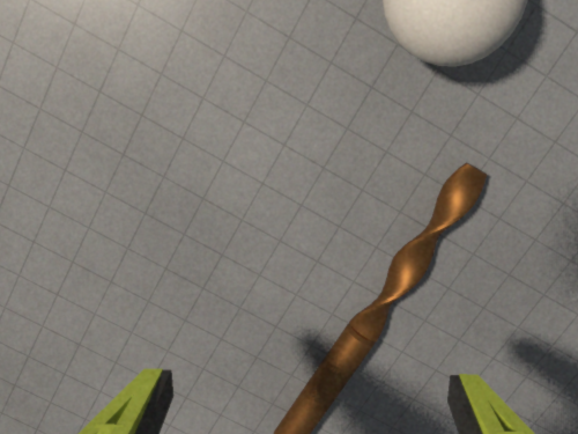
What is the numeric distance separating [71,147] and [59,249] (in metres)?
0.040

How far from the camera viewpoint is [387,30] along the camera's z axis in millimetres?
183

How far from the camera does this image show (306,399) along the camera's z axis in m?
0.215

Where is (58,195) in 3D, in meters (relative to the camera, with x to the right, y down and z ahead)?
(-0.083, -0.008, 0.208)

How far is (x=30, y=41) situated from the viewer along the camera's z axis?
19.3 centimetres

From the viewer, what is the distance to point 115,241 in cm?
21.2

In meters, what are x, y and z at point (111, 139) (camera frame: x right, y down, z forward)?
(-0.062, -0.027, 0.201)

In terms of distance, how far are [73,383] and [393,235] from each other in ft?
0.467

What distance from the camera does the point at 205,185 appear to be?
20.3cm

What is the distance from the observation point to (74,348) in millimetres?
228

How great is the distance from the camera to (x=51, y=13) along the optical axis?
0.621 ft

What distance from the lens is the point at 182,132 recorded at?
198 millimetres

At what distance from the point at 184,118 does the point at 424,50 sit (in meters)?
0.084

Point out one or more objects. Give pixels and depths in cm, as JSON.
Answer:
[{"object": "ball", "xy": [454, 2], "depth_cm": 14.3}]
